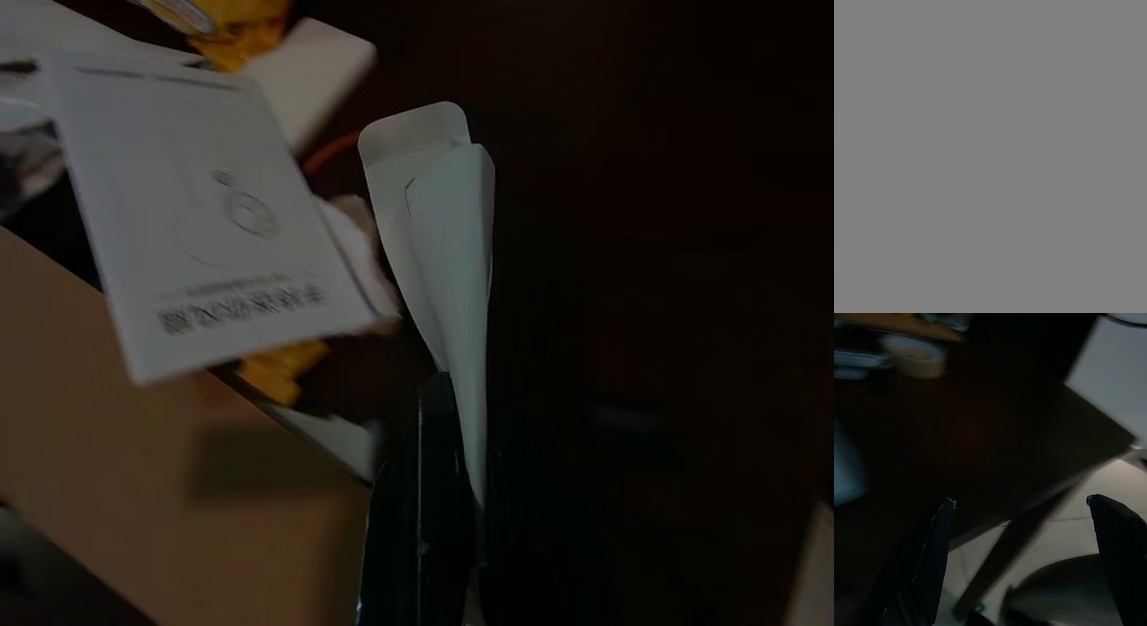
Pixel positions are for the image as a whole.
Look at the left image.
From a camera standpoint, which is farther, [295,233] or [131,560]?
[295,233]

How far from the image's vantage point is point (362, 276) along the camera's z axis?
13.2 centimetres

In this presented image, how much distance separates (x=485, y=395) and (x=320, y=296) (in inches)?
2.14

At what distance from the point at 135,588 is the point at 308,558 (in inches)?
1.24

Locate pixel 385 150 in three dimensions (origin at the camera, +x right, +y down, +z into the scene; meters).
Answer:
(-0.008, -0.040, 0.136)

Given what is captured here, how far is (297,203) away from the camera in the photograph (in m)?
0.137

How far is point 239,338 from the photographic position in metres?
0.107

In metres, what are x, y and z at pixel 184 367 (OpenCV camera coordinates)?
(-0.044, 0.011, 0.100)

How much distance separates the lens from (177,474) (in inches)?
4.10

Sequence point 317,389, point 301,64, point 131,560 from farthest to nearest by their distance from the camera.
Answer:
point 301,64 → point 317,389 → point 131,560

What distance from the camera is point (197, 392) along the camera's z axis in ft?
0.362

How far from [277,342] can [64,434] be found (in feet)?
0.146

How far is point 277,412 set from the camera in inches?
4.54

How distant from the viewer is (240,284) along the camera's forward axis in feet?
0.372

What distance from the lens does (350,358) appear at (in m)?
0.126

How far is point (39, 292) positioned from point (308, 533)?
0.076 meters

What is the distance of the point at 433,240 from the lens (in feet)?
0.349

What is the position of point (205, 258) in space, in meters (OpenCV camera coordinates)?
(-0.045, -0.011, 0.113)

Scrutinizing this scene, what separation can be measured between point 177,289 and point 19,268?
0.037 meters

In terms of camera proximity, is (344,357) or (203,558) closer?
(203,558)

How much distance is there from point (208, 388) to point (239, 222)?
39 millimetres

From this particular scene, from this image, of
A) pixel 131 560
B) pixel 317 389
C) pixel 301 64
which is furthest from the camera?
pixel 301 64

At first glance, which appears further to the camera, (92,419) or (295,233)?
(295,233)
